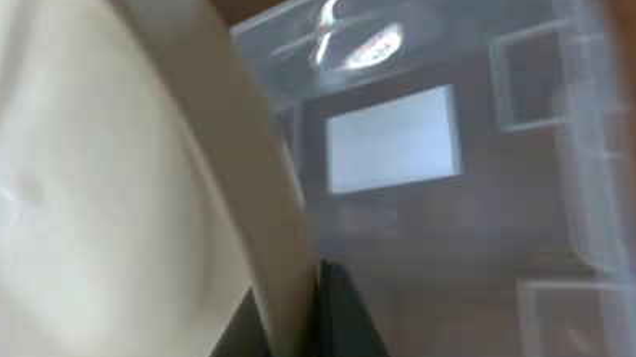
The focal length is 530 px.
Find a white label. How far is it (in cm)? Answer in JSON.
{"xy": [393, 142], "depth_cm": 44.2}
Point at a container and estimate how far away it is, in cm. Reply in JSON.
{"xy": [431, 63], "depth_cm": 43.1}
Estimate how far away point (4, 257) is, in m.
0.170
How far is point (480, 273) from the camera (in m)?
0.366
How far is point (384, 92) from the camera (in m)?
0.458
